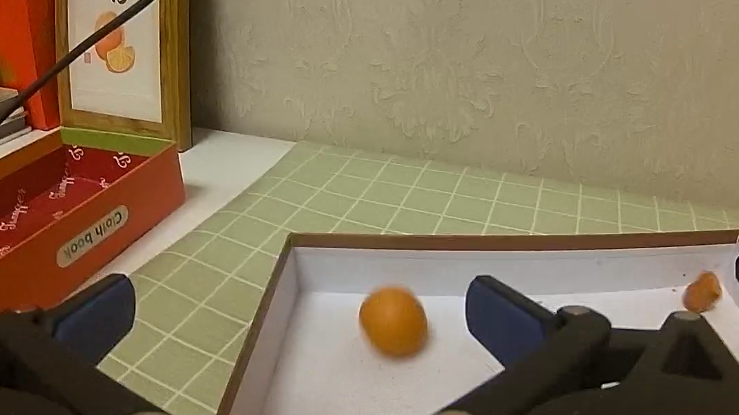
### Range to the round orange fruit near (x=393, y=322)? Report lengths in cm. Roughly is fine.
about 27 cm

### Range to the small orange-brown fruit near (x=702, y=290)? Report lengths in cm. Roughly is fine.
about 26 cm

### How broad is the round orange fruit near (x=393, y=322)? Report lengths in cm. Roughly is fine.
about 4 cm

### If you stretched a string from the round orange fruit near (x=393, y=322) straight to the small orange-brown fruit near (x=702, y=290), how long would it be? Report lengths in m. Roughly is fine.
about 0.22 m

